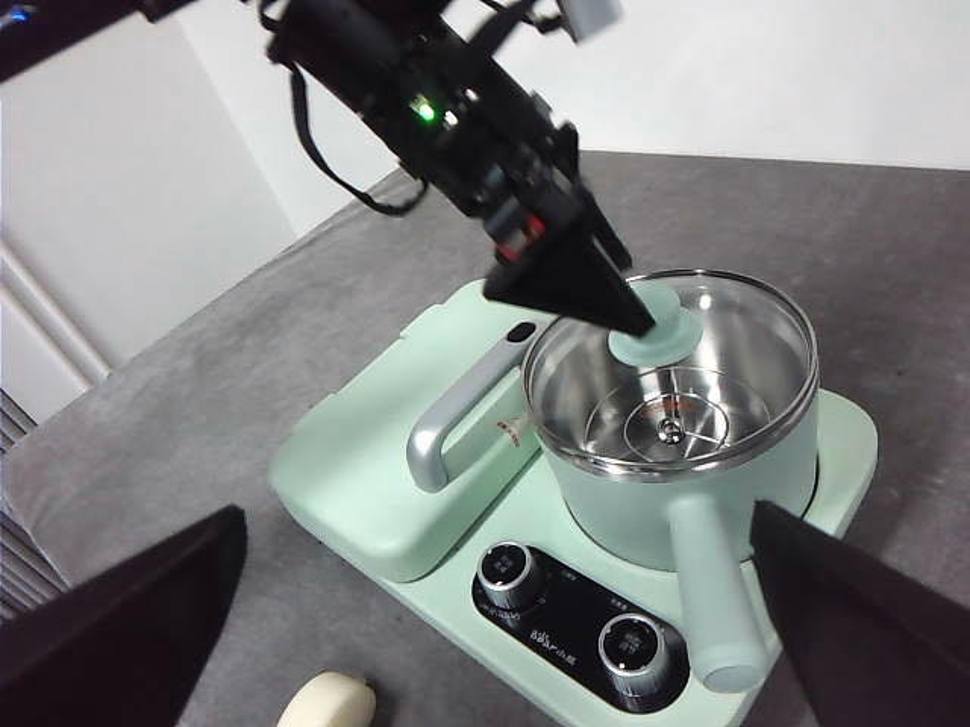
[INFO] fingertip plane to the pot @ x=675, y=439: 233 millimetres
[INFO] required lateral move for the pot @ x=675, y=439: Right
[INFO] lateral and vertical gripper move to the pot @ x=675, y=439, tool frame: 98 millimetres right / 106 millimetres down
